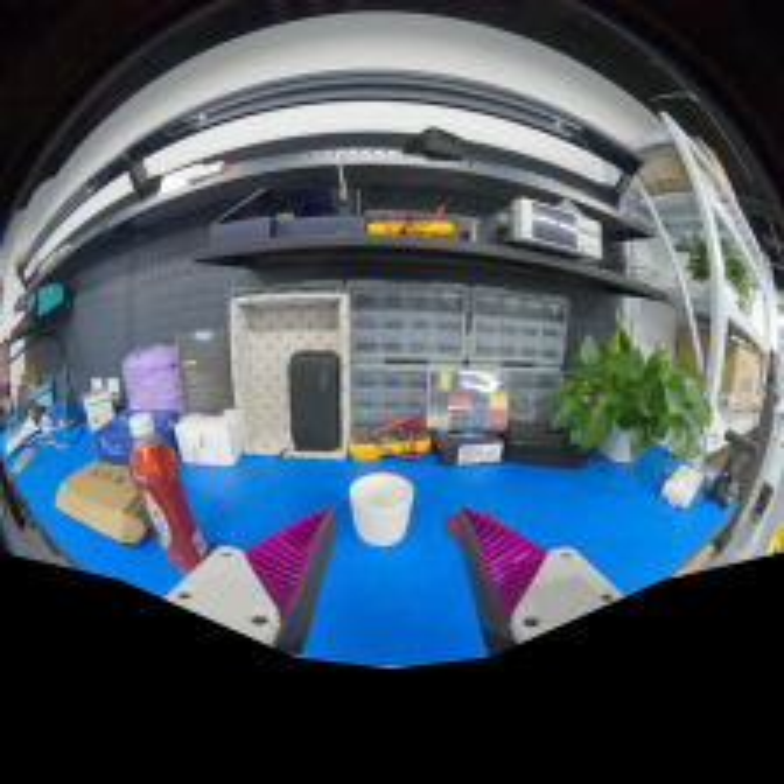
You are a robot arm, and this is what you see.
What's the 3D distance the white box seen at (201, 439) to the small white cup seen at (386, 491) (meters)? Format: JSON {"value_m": 0.425}
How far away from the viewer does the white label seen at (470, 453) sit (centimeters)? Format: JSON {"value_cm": 63.2}
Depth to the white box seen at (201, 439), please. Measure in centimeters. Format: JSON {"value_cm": 55.9}
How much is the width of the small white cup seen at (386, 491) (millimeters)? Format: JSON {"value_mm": 77}
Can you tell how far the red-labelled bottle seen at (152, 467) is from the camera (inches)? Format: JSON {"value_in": 9.5}
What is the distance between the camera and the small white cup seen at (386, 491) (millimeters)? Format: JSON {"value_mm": 438}
